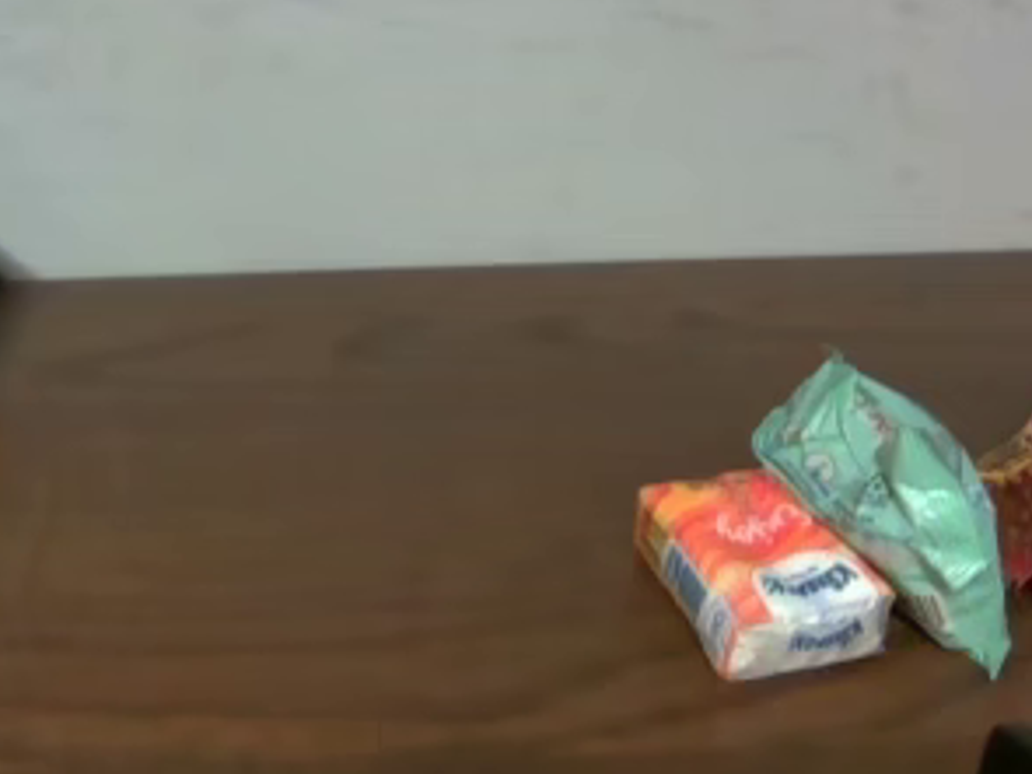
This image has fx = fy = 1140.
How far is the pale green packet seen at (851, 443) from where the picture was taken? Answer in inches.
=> 14.8 in
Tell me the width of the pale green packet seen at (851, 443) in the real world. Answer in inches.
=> 1.7 in
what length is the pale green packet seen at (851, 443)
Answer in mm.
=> 99 mm
